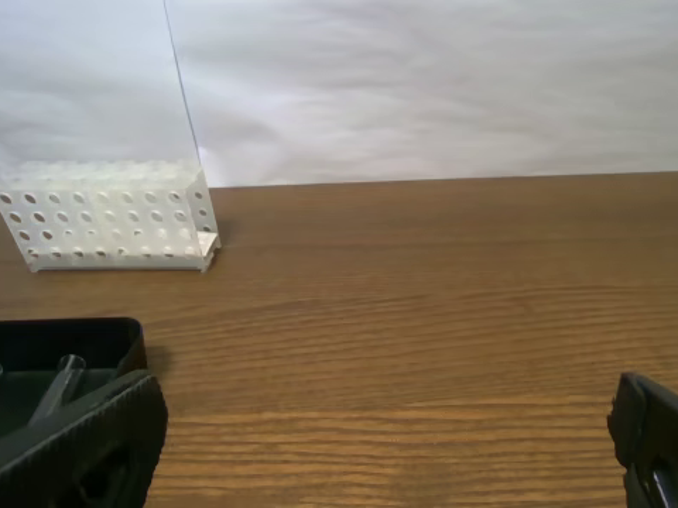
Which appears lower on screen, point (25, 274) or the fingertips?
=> The fingertips.
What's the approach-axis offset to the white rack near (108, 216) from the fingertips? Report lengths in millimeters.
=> 292 mm.
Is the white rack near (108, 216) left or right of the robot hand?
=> Left.
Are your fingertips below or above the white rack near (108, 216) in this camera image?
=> Below.
